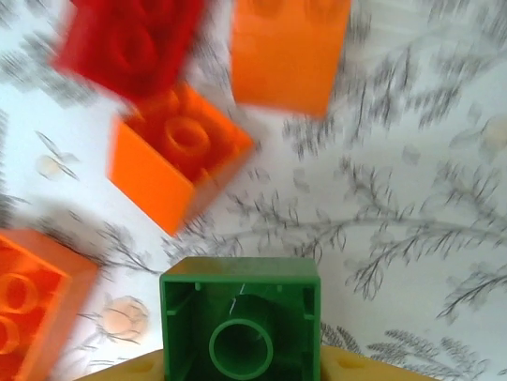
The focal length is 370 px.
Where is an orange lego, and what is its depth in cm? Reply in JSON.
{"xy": [178, 150], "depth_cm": 11.2}
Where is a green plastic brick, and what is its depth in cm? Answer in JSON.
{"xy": [241, 316], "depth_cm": 7.5}
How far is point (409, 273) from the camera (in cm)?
12.3
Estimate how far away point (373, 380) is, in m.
0.071
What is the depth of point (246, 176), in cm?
13.0
